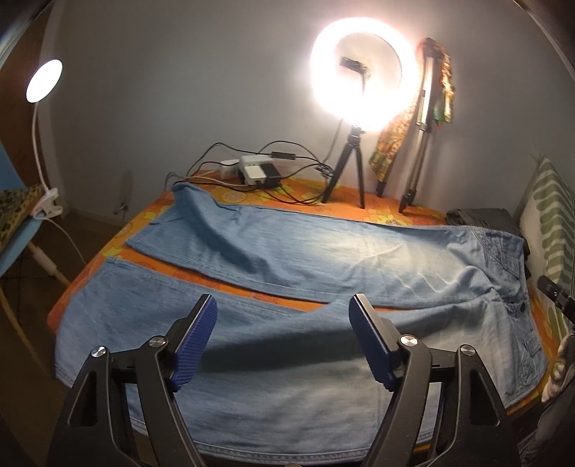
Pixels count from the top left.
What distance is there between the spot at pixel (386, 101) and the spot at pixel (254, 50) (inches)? About 15.5 in.
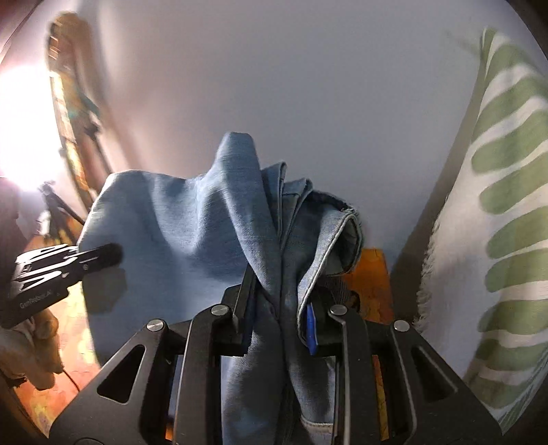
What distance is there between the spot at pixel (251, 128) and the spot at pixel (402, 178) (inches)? About 8.5 in.
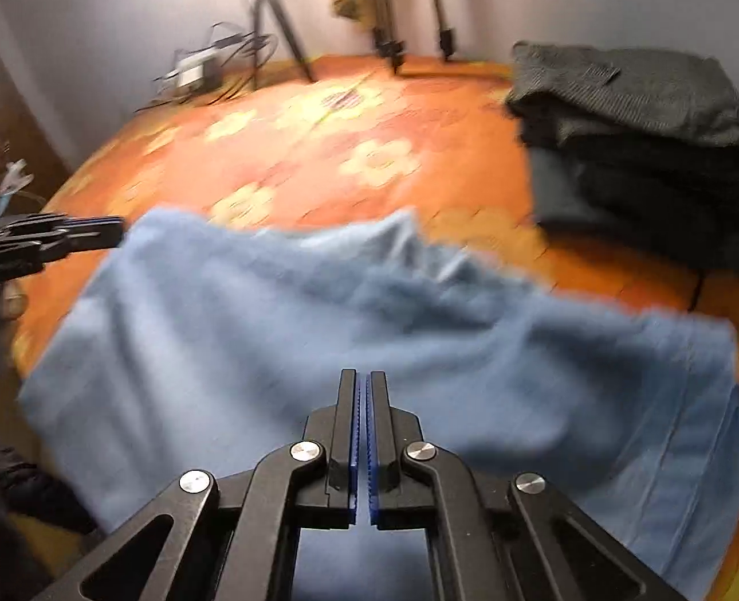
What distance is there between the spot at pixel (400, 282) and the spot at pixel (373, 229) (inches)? About 1.9 in.
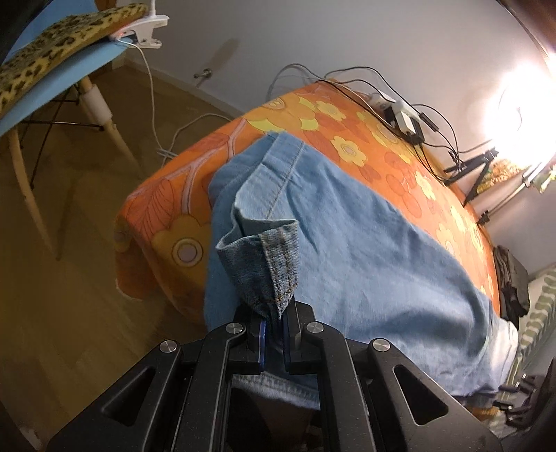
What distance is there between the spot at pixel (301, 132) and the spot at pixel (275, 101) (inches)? About 3.4 in.
